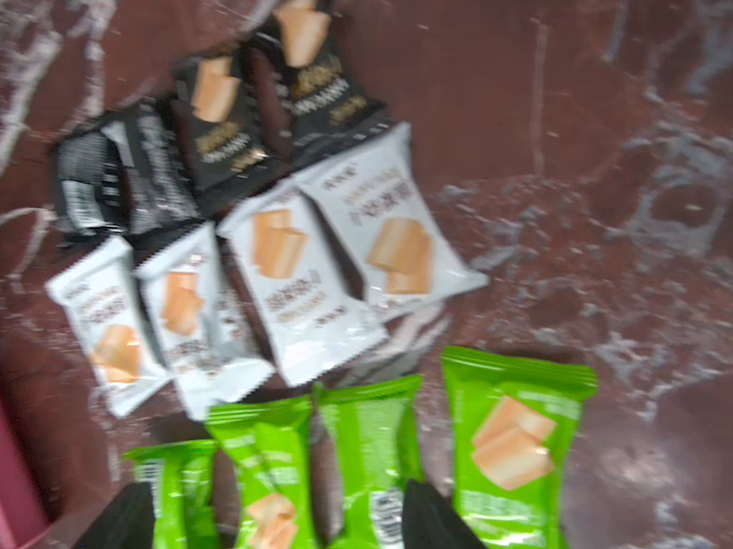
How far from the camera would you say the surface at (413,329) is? Along the camera's viewing axis, the surface at (413,329) is 20 cm out.
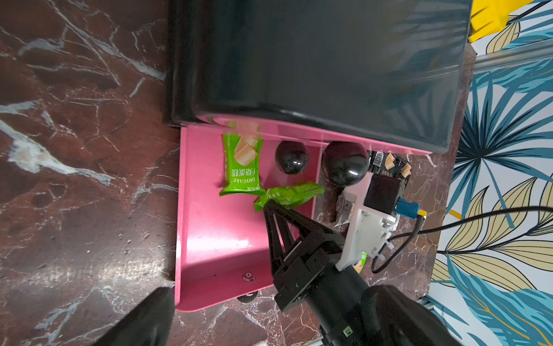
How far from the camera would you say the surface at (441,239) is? Along the camera's viewing axis, the surface at (441,239) is 72 cm out.
